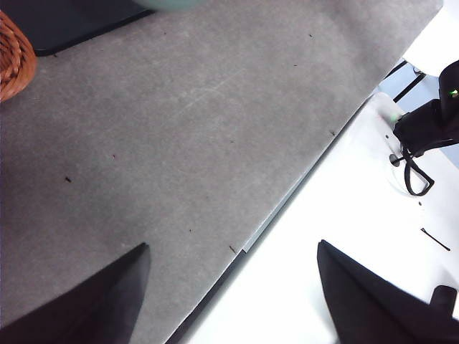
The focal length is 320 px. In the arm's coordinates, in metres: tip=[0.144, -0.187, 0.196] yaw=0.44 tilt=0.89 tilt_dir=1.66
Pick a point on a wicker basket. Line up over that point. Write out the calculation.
Wicker basket: at (18, 60)
Where the gripper would land: (153, 296)
Error right in the picture: about -0.121 m
Error up in the picture: about 0.141 m
Picture right, in the arm's axes = (cos(yaw), sin(yaw)) = (cos(0.44), sin(0.44)) = (0.905, 0.426)
Picture up, in the arm's axes = (-sin(yaw), cos(yaw)) = (-0.426, 0.905)
Move = error right * picture right + error up * picture up = -0.121 * (0.905, 0.426) + 0.141 * (-0.426, 0.905) = (-0.170, 0.076) m
New position = tip + move = (0.144, -0.187) + (-0.170, 0.076) = (-0.026, -0.111) m
Length of the move = sqrt((-0.170)^2 + 0.076^2) = 0.186 m
Already lined up (within 0.02 m)? 0.186 >= 0.02, so no
